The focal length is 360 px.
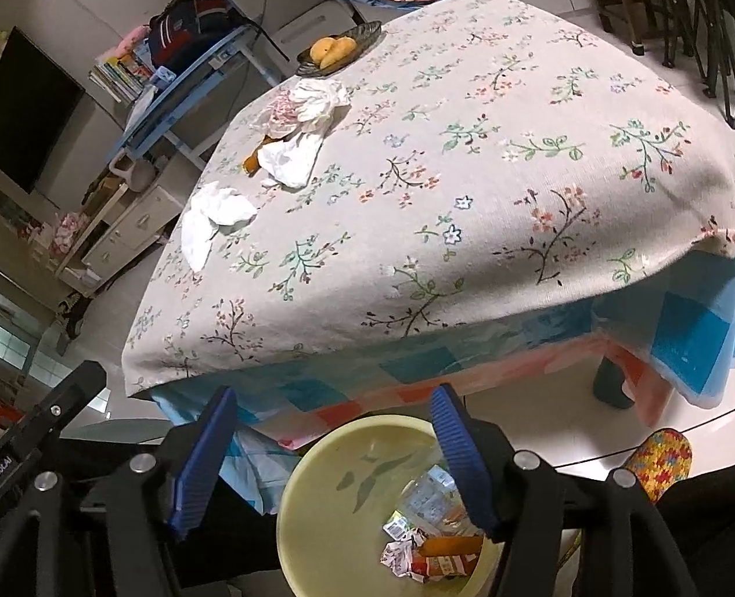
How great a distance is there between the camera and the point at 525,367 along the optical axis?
0.308m

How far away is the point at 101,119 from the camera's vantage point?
1.419 meters

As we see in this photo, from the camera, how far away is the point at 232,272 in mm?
244

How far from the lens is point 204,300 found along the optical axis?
244 mm

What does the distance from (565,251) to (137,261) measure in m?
2.356

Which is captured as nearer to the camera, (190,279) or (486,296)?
(486,296)

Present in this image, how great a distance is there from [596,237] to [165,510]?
0.618ft

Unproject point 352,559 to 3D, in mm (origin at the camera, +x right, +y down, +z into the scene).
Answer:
(-11, 317, 349)

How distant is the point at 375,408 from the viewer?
0.384m

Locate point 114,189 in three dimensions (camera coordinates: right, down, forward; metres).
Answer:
(-1.304, -0.582, 1.451)

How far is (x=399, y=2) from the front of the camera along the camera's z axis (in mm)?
890

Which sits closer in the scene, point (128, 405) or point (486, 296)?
point (486, 296)

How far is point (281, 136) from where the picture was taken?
31.0 cm

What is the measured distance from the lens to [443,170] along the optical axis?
0.184 m

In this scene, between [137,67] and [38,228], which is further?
[38,228]

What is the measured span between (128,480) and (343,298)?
13.9cm

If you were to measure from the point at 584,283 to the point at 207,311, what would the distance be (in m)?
0.236

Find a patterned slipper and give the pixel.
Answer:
(665, 458)
